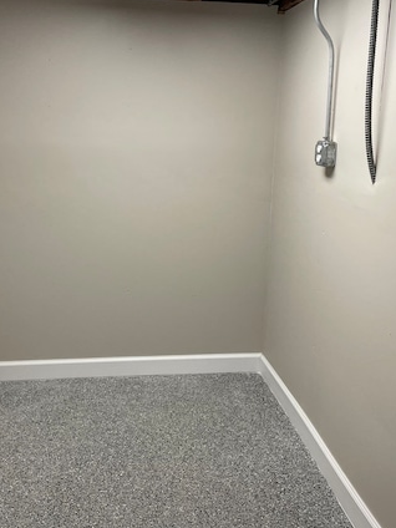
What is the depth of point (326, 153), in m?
2.299
